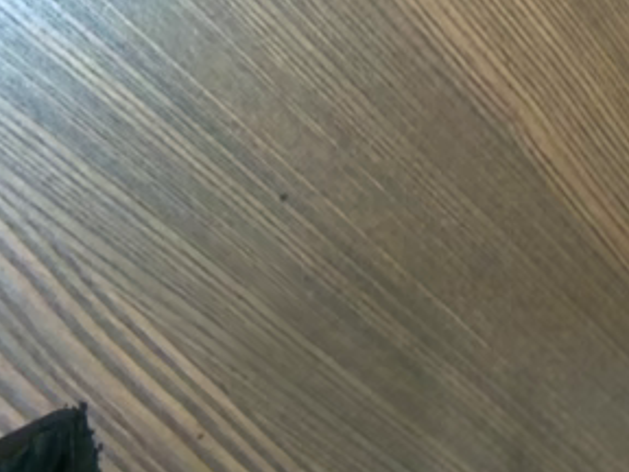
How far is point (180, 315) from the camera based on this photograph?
0.214 metres

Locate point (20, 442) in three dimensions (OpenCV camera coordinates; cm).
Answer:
(-3.3, 2.3, 8.9)

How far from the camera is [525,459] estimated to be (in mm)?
239

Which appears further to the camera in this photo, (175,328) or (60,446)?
(175,328)

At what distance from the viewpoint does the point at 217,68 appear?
209mm

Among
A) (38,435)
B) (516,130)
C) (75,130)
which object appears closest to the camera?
(38,435)

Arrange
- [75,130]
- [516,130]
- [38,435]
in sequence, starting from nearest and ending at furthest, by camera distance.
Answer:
[38,435], [75,130], [516,130]

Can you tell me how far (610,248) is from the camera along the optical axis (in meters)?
0.238

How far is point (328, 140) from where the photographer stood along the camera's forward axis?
0.711 ft

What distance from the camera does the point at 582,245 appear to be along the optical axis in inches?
9.29

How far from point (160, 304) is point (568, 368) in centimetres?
13.6

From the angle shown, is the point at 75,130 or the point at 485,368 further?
the point at 485,368

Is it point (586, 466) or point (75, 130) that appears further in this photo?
point (586, 466)

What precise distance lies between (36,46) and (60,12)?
1.1 cm

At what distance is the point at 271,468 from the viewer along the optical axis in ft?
0.732

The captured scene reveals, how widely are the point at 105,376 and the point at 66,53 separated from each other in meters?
0.089

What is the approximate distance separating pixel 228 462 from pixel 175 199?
7.9 cm

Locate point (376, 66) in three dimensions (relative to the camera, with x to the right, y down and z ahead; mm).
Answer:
(20, -52, 217)

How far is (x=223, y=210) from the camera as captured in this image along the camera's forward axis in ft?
0.700

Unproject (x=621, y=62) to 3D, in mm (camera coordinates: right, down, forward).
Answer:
(108, -61, 233)

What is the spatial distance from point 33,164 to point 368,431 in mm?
124

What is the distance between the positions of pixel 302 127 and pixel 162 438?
0.098 metres

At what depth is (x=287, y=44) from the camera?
0.695 feet
